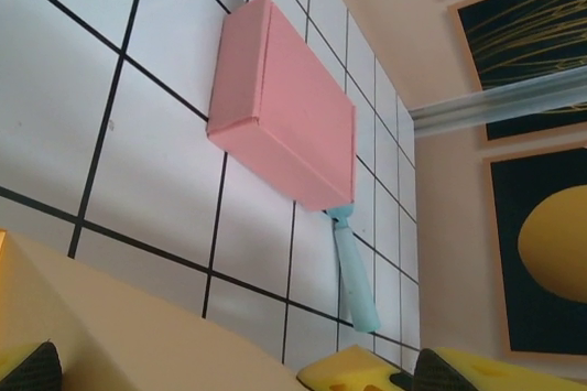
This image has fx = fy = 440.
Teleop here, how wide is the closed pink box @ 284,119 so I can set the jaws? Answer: 6.5 in.
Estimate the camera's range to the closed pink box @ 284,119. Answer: 11.8 in.
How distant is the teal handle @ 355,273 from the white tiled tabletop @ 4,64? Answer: 13.7 in.
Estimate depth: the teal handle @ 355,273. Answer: 16.8 in.
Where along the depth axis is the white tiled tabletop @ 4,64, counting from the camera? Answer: 7.4 in.
